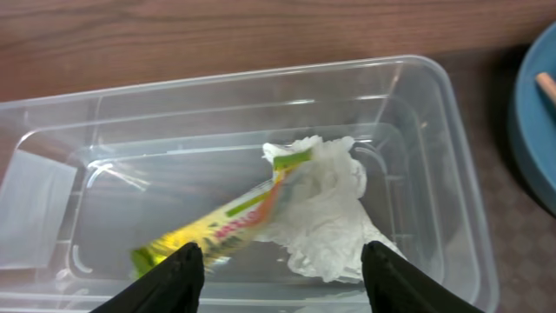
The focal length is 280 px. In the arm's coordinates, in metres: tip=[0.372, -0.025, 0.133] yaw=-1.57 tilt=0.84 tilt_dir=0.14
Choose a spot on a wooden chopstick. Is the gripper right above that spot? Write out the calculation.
Wooden chopstick: at (543, 78)
Going straight down, the gripper lands at: (301, 262)
Gap right in the image ≈ 0.185 m
Gap up in the image ≈ 0.130 m
Image right, in the arm's axes = (cos(yaw), sin(yaw)) = (cos(-1.57), sin(-1.57)) = (0.001, -1.000)
Image up, in the arm's axes = (-sin(yaw), cos(yaw)) = (1.000, 0.001)
Move = gap right × image right + gap up × image up = 0.185 × (0.001, -1.000) + 0.130 × (1.000, 0.001) = (0.130, -0.185) m
New position = tip + move = (0.372, -0.025) + (0.130, -0.185) = (0.502, -0.210) m
Distance to move = √(0.130² + (-0.185)²) = 0.226 m
Lined up (within 0.02 m)? 0.226 ≥ 0.02, so no
